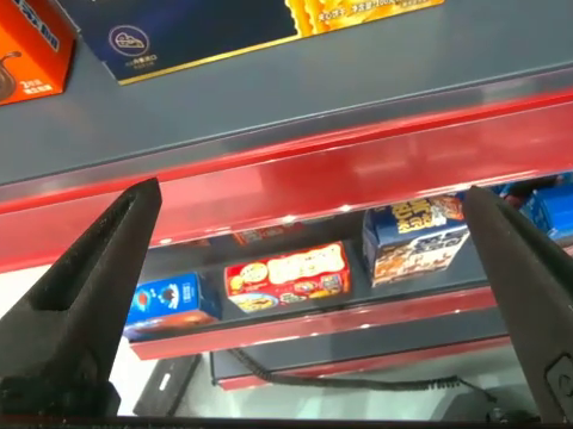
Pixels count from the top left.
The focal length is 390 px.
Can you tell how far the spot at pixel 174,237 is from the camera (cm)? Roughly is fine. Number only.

19

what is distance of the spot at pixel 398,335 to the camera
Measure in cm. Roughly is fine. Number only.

82

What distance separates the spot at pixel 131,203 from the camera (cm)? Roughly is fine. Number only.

11

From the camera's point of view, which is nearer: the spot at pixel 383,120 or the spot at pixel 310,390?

spot at pixel 383,120

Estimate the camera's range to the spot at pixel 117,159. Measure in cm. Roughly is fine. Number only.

17

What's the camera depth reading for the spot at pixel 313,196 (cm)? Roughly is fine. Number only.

18

